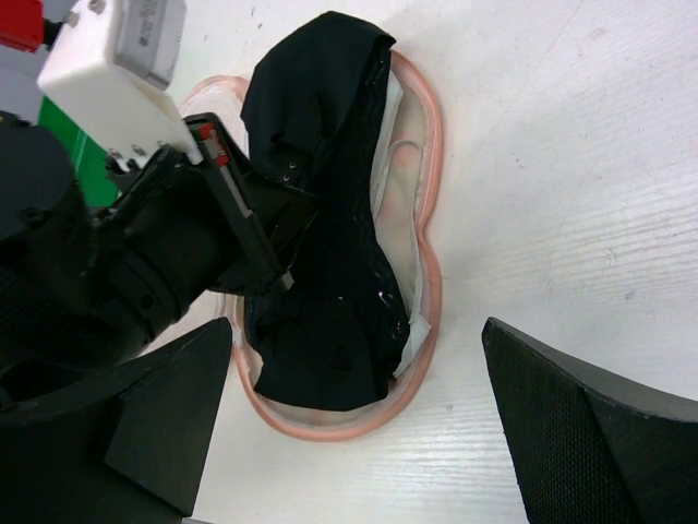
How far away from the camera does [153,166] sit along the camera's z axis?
18.6cm

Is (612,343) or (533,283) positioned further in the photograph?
(533,283)

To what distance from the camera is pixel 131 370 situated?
0.097 meters

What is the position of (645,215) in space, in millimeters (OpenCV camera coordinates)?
(147, -27, 217)

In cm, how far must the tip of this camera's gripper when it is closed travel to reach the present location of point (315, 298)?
14.6

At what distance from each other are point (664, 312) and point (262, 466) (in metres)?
0.317

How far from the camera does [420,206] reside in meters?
0.293

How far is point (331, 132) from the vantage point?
29.5 centimetres

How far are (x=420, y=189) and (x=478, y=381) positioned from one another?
0.428 feet

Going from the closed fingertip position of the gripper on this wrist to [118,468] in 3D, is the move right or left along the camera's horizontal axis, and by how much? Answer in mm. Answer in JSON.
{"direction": "left", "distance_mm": 44}

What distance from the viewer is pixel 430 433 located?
0.274m

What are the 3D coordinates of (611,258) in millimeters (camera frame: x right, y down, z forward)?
(134, -6, 225)

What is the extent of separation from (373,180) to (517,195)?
0.329 ft

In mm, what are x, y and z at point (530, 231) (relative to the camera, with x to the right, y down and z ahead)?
(102, -22, 252)

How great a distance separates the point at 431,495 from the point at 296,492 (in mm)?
123

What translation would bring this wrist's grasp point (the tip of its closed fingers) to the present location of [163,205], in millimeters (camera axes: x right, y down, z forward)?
(-88, -47, 47)

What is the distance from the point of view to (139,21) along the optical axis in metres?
0.164

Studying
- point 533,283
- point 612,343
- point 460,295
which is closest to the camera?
point 612,343

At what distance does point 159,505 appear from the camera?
97 mm

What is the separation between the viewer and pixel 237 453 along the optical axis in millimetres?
387

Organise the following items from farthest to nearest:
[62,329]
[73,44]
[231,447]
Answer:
1. [231,447]
2. [73,44]
3. [62,329]

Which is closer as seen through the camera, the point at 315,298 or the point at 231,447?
the point at 315,298

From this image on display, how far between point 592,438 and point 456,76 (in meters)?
0.273

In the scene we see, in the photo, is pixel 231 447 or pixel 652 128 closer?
pixel 652 128

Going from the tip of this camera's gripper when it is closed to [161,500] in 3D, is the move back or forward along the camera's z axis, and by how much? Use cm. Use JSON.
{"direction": "back", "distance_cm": 5.1}

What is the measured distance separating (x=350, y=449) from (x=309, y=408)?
0.156 feet

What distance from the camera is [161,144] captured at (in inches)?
7.42
